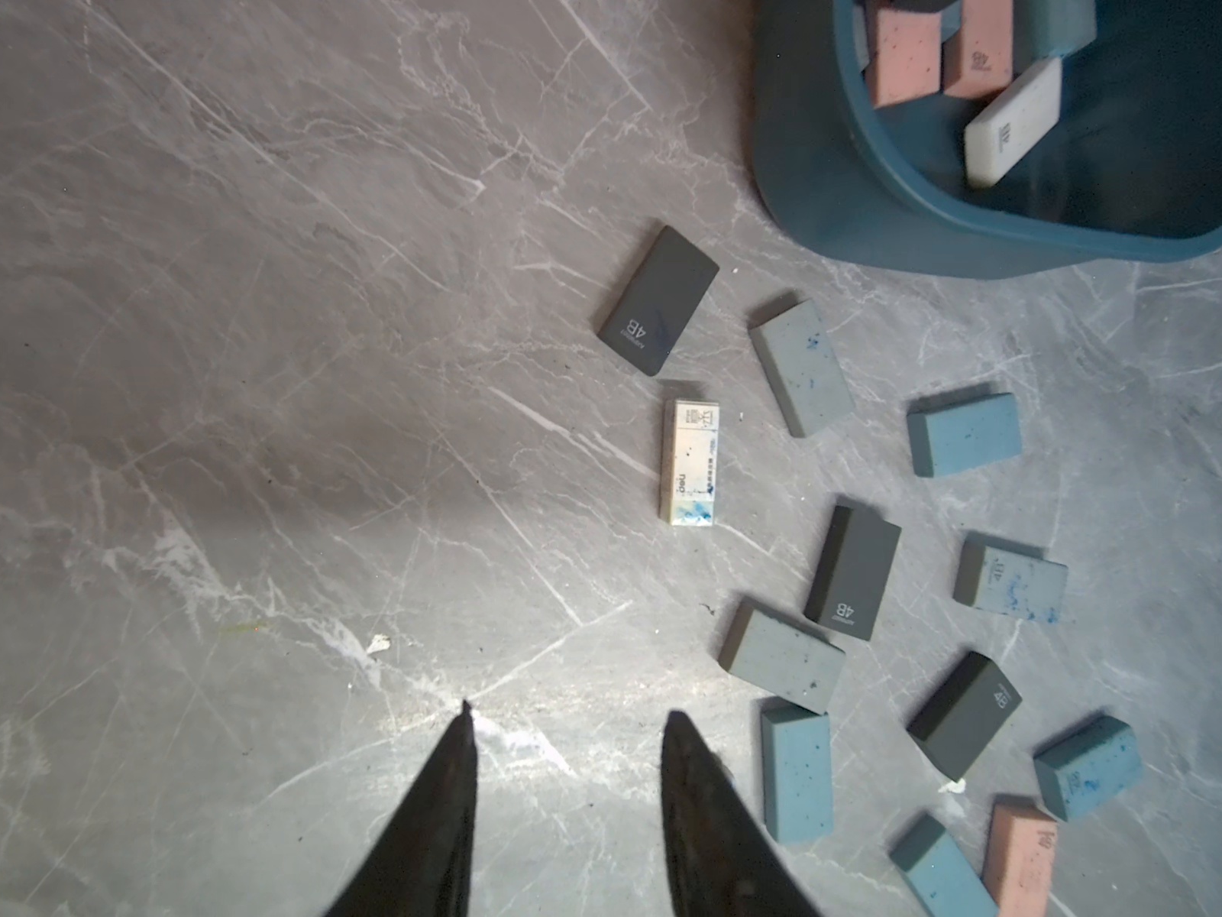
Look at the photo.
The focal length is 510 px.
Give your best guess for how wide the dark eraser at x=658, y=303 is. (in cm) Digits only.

2.5

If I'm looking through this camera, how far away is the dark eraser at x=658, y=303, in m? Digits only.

0.183

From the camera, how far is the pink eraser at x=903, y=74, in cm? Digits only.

19.4

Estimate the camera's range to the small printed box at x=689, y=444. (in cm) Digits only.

18.3

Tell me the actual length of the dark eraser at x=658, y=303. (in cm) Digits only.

4.6

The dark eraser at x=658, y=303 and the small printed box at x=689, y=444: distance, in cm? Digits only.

4.8

